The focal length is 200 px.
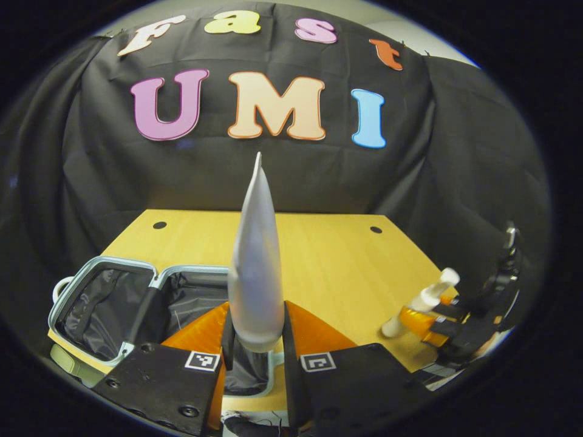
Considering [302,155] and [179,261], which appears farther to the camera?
[302,155]

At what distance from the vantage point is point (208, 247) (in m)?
0.515

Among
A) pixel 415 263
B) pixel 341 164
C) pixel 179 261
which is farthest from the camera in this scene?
pixel 341 164

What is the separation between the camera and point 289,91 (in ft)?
1.700

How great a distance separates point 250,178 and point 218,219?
0.204 meters

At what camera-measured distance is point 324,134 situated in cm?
62.6

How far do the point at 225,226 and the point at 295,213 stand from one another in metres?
0.284

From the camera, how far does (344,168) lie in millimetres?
711

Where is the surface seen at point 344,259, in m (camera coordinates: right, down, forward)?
(0.156, 0.133, 0.542)

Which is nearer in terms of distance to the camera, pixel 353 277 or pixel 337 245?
pixel 353 277

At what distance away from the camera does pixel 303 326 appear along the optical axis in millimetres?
101

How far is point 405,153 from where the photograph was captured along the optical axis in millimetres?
727

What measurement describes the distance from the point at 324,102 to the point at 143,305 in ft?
2.640

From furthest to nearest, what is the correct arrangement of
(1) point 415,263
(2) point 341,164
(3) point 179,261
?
(2) point 341,164 > (1) point 415,263 > (3) point 179,261

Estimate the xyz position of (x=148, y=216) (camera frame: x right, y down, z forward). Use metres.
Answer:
(-0.558, -0.013, 0.615)

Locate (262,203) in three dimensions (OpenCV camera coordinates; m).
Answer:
(-0.013, -0.008, 0.085)

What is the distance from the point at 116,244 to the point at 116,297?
0.291 metres

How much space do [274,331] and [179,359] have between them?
61 mm

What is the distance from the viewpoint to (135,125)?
1.432 feet

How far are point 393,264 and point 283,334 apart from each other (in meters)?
0.557

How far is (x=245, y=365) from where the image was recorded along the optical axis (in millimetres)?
220

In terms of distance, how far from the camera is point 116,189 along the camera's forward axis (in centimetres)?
54.0

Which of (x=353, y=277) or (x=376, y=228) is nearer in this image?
(x=353, y=277)
